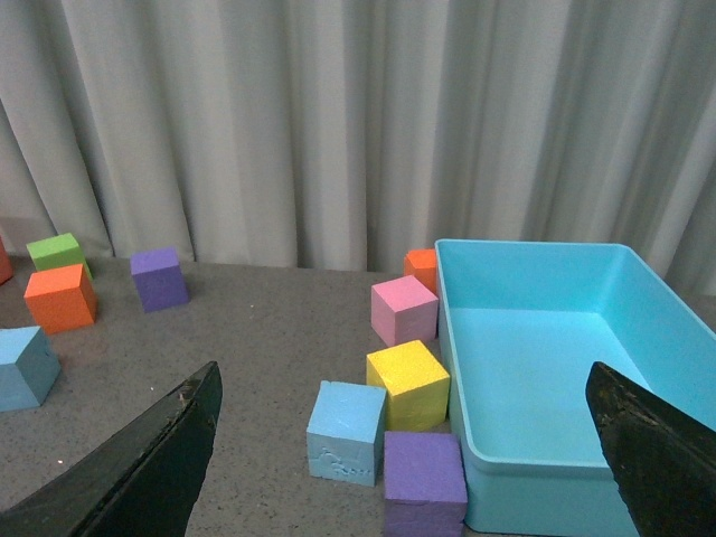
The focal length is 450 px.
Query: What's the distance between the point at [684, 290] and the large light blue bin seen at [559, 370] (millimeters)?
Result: About 359 millimeters, straight-line.
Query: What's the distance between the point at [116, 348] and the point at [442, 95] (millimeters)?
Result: About 519 millimeters, straight-line.
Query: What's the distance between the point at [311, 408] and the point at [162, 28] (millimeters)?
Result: About 509 millimeters, straight-line.
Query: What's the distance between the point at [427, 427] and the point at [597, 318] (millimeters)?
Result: About 306 millimeters, straight-line.
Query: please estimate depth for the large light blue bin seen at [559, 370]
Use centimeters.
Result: Around 50.1 centimeters.
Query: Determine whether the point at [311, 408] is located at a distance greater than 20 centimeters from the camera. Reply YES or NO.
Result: YES
